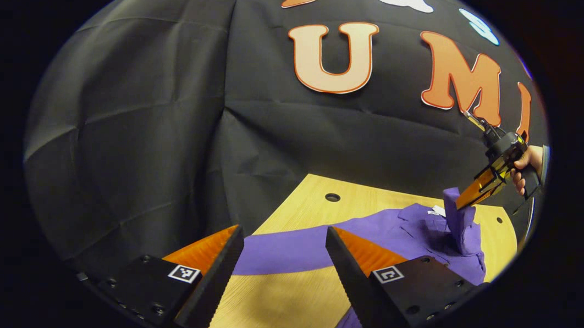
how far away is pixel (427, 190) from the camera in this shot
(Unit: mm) 603
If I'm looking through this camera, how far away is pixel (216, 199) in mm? 842
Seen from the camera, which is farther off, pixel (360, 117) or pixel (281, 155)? pixel (281, 155)
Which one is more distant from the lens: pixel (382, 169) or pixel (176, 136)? pixel (382, 169)
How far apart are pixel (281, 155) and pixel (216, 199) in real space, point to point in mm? 426
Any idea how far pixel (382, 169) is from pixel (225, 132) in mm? 745
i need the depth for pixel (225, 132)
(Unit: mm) 811
